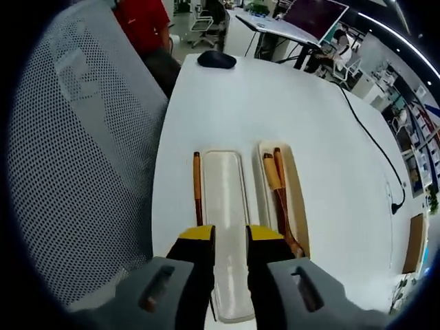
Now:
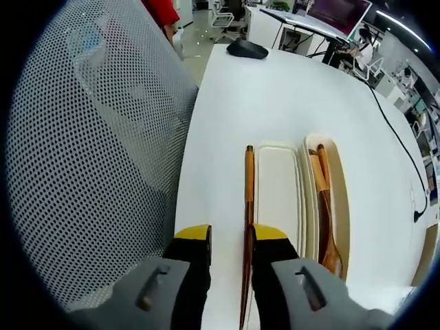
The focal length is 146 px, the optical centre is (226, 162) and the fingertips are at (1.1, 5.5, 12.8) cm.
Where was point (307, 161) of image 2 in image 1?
[260, 164]
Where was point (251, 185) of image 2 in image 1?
[198, 186]
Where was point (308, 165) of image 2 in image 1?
[260, 167]
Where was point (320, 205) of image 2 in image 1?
[275, 201]
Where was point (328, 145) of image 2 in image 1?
[284, 149]
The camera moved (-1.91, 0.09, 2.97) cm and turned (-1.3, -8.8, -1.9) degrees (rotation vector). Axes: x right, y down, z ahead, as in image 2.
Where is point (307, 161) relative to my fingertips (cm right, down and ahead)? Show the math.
Same point in image 1: (260, 164)
Lens distortion: too large to triangulate
Depth by eye ≈ 14.6 cm
Right of the camera ≈ 9.1 cm
Down from the camera ≈ 0.0 cm
Offset = (right, down, depth) − fingertips = (9.1, 0.0, 14.6) − (1.1, 5.5, 12.8) = (8.0, -5.5, 1.8) cm
Between the fingers? no
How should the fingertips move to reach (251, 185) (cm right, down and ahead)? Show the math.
Same point in image 1: (198, 186)
Lens distortion: too large to triangulate
Depth by eye ≈ 15.0 cm
Right of the camera = (x − centre x) × depth ÷ focal length = (251 − 226) × 15.0 ÷ 146 = 2.6 cm
Down from the camera = (y − centre y) × depth ÷ focal length = (185 − 162) × 15.0 ÷ 146 = 2.4 cm
Offset = (right, down, depth) − fingertips = (2.6, 2.4, 15.0) − (1.1, 5.5, 12.8) = (1.5, -3.1, 2.2) cm
Between the fingers? no
